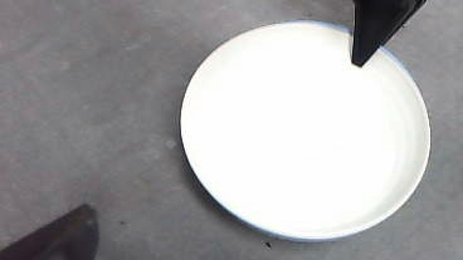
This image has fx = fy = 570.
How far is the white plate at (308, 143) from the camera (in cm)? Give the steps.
Physical size ~ 21.7 cm
Edges: (196, 74), (414, 186)
Apparent size = sqrt((414 - 196)**2 + (186 - 74)**2) = 245 px
Depth = focal length * physical size / apparent size = 570 * 21.7 / 245 = 50.5 cm
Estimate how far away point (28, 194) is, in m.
0.490
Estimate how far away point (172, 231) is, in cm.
47.2
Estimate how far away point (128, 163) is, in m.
0.513
